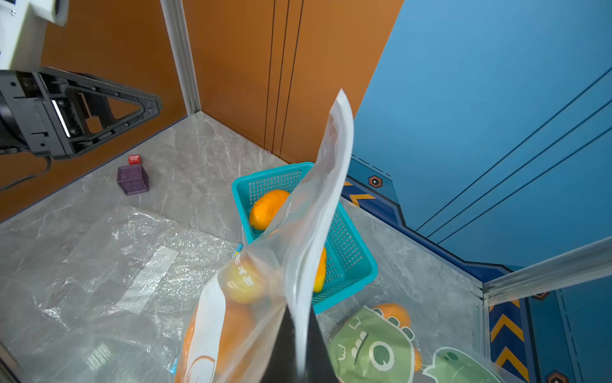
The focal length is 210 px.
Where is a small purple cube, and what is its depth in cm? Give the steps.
Pixel: (132, 179)
Opposite edges: (129, 165), (135, 193)
Apparent span = √((135 - 129)² + (193 - 165)²) = 29 px
Actual span ≈ 7.4 cm
Depth = focal length × actual span / apparent span = 210 × 7.4 / 29 = 53.6 cm
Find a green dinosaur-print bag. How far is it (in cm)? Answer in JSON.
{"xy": [374, 348], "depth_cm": 40.7}
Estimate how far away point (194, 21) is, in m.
0.646
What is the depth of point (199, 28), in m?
0.651
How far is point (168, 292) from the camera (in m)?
0.485
